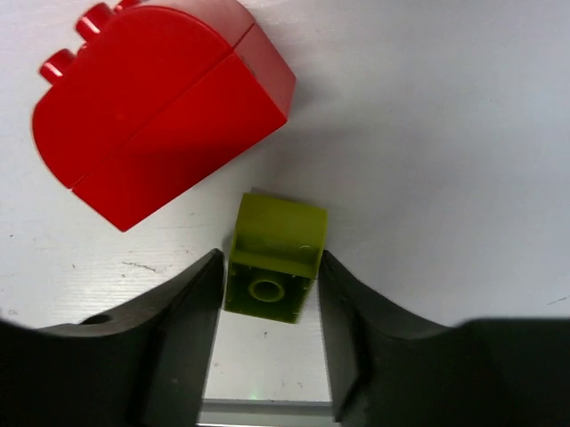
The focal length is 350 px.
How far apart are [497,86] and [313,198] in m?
0.067

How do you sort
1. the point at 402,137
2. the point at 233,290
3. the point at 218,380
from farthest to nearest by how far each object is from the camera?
the point at 218,380 > the point at 233,290 > the point at 402,137

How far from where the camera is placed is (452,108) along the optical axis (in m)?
0.106

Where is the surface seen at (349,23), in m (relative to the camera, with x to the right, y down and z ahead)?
(0.017, -0.053, 0.093)

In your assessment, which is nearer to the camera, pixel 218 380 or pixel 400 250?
pixel 400 250

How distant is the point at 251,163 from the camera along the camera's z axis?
12.4 centimetres

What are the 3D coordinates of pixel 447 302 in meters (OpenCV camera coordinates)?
(0.077, 0.040, 0.165)

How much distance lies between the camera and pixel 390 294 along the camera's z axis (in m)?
0.163

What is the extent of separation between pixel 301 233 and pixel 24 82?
0.103 metres

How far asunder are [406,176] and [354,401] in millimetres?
77

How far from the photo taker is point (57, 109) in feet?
0.269

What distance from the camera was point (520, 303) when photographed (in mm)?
161

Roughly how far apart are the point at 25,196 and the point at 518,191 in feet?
0.627

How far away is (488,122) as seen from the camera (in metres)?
0.108

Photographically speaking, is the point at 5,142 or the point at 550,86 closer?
the point at 550,86

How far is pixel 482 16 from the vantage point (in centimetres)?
9.0

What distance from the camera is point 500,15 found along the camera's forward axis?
90 mm
